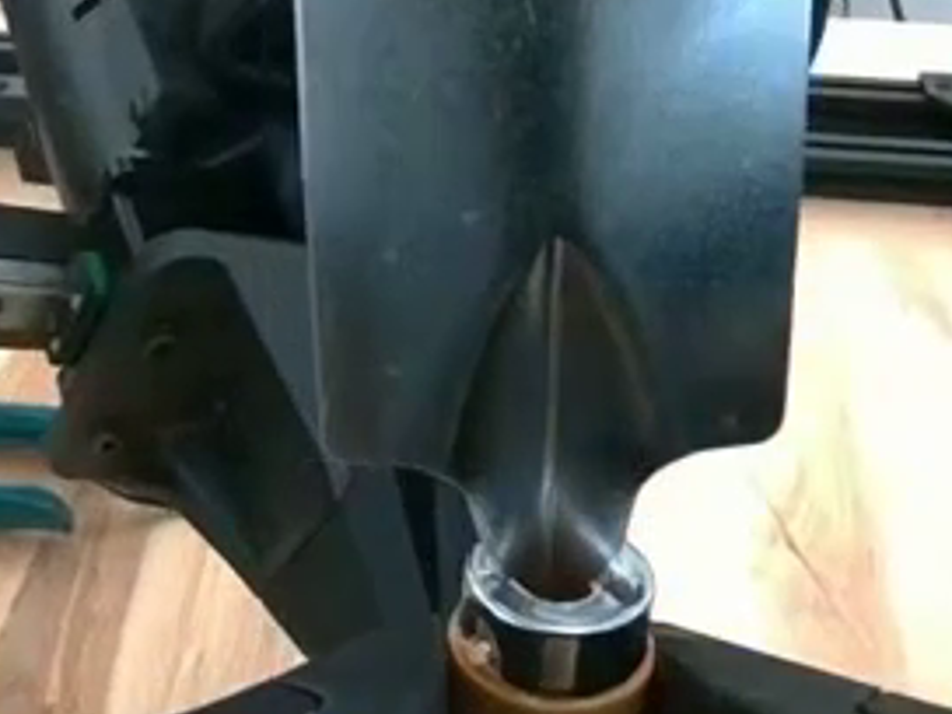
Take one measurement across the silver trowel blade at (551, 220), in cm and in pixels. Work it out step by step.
True span ≈ 4.1 cm
Endpoints: (309, 220), (796, 220)
Apparent span = 796 - 309 = 487 px
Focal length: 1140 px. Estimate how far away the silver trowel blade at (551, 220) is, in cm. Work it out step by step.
Distance = focal length × true span / apparent span = 1140 × 4.1 / 487 = 9.6 cm
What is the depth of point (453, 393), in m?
0.096
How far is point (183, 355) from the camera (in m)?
0.169
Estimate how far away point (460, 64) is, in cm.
9.1
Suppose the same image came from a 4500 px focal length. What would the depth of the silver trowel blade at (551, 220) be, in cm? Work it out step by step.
Distance = focal length × true span / apparent span = 4500 × 4.1 / 487 = 37.9 cm
